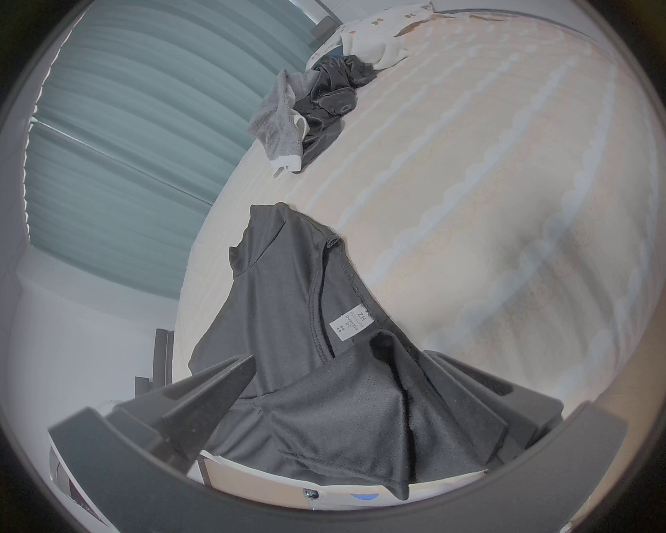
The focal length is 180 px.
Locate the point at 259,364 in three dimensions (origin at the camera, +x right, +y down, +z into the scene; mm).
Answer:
(-97, 131, 214)

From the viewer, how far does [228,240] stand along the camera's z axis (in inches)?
19.21

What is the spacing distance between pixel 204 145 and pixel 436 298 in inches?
68.26

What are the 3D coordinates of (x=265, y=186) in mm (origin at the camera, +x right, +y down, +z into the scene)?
(-172, -205, 423)

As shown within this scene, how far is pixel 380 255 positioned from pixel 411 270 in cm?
3.2

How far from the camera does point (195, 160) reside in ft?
3.630

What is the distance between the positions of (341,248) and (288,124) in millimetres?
269

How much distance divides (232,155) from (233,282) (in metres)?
1.421

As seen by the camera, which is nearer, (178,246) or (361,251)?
(361,251)

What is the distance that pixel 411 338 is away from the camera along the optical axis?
0.117 m

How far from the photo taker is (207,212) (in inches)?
57.75

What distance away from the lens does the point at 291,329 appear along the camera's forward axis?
0.637 feet

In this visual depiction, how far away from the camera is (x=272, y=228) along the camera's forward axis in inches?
11.38

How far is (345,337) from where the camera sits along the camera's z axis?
5.32 inches

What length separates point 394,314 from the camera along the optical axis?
0.431ft

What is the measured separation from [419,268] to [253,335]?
0.235 metres

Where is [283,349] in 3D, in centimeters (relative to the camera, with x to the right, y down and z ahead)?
(-5.6, 9.6, 19.3)

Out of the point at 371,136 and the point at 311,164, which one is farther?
the point at 311,164

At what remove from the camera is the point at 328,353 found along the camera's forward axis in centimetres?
15.2

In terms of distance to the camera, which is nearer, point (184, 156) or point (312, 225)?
point (312, 225)

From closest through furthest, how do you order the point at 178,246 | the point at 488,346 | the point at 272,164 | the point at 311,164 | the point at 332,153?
the point at 488,346
the point at 332,153
the point at 311,164
the point at 272,164
the point at 178,246

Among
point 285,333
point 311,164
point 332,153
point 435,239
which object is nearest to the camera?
point 435,239

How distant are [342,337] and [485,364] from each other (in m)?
0.101
